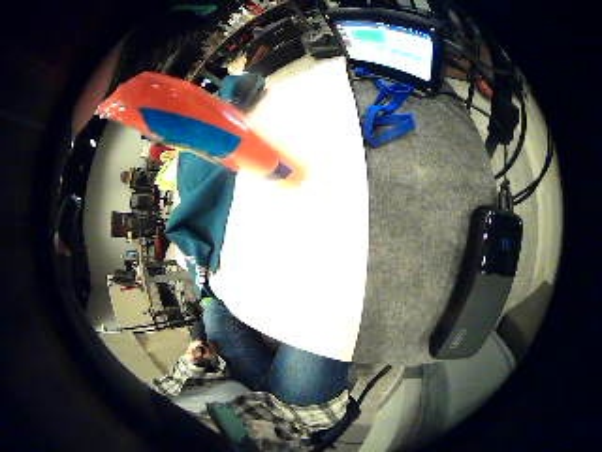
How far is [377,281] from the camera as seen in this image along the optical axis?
12.3 centimetres

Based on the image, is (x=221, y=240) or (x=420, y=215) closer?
(x=420, y=215)

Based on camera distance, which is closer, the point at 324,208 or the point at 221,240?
the point at 324,208

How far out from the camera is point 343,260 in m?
0.129

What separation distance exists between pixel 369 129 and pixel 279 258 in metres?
0.173

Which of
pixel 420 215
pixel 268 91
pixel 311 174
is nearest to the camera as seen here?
pixel 420 215

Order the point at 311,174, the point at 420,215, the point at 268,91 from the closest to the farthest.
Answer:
the point at 420,215, the point at 311,174, the point at 268,91

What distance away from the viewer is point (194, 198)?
20.1 cm

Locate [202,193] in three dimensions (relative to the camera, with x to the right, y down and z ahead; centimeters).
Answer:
(-17.4, -4.2, 20.4)

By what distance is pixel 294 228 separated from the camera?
6.21 inches

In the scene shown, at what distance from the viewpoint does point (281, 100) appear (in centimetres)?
18.2

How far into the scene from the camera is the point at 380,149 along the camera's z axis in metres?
0.126

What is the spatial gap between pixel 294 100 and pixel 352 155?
0.132 meters

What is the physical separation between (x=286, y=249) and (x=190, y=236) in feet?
0.635

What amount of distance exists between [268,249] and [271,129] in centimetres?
17.5

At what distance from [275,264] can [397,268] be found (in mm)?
137

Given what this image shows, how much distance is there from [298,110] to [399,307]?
26.2 cm

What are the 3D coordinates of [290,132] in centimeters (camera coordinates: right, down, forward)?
(-1.9, -11.1, 16.8)

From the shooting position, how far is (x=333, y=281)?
0.133 metres

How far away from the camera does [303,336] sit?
148 mm

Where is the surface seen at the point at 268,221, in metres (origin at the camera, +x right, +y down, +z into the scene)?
(-0.048, 0.005, 0.179)

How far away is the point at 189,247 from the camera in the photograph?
0.730 ft
